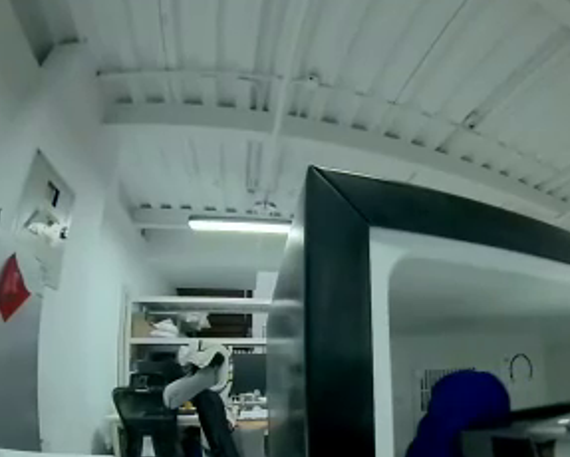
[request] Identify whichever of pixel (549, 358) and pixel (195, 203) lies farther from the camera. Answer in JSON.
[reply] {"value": "pixel (195, 203)"}
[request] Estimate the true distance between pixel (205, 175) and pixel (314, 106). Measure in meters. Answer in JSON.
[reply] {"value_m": 1.38}
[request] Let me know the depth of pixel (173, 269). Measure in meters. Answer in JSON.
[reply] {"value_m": 4.15}
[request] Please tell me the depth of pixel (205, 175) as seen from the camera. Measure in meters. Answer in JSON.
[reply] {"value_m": 3.16}
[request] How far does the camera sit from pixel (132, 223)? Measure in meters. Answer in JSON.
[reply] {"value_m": 3.60}
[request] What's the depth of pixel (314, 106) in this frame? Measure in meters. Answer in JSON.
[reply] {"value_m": 2.26}
